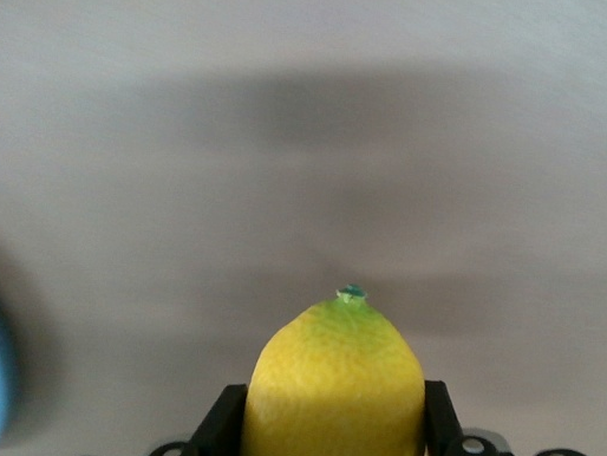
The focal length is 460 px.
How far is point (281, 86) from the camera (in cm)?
19.6
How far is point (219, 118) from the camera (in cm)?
20.6
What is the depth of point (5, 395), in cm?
28.9
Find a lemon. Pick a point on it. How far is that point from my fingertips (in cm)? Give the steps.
Where the fingertips would meet: at (335, 399), depth: about 16.4 cm
Lemon: at (332, 431), depth: about 11.7 cm
Ahead = object depth - fingertip depth = 11.7 - 16.4 = -4.7 cm
Right of the fingertips: about 0.2 cm
Down from the fingertips: about -0.9 cm
Straight-line distance = sqrt(ahead^2 + right^2 + down^2) = sqrt((-4.7)^2 + 0.2^2 + (-0.9)^2) = 4.8 cm
